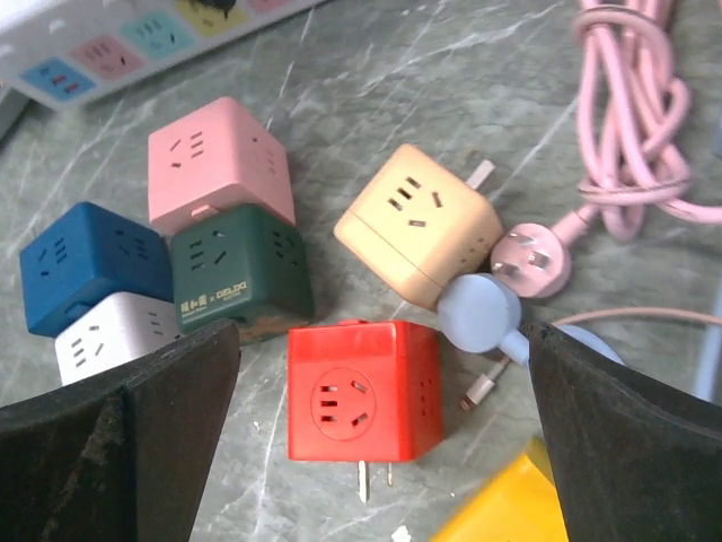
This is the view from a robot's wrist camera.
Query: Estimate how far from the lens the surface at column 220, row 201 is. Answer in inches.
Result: 10.2
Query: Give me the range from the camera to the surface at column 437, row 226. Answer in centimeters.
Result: 21.4
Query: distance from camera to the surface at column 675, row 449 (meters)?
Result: 0.065
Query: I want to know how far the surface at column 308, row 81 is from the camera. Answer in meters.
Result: 0.327
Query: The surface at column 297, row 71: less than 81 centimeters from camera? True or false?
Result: True.
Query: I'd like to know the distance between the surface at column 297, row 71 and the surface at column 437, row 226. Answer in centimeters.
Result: 18.1
